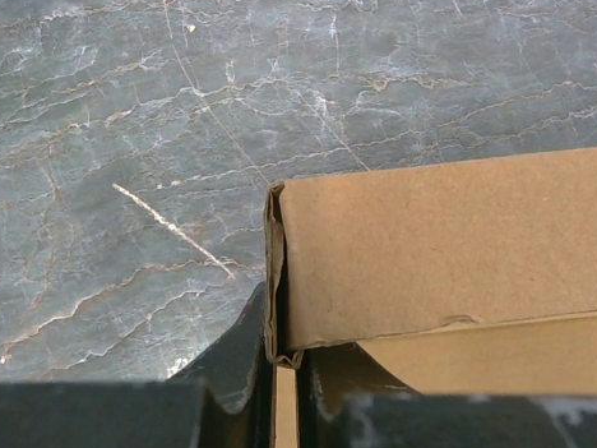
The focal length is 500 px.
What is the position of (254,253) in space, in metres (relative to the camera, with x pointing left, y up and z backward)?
(0.019, -0.013, -0.218)

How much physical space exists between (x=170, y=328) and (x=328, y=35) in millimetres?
156

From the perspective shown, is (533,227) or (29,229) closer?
(533,227)

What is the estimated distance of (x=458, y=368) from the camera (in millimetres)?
199

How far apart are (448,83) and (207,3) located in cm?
12.4

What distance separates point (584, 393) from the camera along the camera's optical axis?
1.32 inches

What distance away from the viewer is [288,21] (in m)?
0.24

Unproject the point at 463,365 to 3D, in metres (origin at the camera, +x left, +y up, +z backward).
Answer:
(-0.066, -0.057, -0.199)

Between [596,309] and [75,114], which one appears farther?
[75,114]

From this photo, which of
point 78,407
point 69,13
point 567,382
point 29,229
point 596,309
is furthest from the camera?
point 69,13

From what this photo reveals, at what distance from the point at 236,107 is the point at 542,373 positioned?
17.3 centimetres

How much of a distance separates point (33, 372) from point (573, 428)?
0.725 feet

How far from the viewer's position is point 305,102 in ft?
0.77

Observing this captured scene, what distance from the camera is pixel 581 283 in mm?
80

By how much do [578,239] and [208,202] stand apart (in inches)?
6.52

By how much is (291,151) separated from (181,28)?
0.08 meters

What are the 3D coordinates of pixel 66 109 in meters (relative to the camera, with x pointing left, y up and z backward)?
(0.109, 0.054, -0.233)

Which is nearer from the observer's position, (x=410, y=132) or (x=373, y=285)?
(x=373, y=285)

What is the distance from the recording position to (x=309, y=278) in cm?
8.3

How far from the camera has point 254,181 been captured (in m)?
0.23

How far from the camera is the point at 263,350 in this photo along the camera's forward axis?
9.8 centimetres

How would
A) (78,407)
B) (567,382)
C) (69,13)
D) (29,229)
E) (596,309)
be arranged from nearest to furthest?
(78,407) < (596,309) < (567,382) < (29,229) < (69,13)

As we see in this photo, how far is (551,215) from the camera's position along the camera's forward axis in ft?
0.27
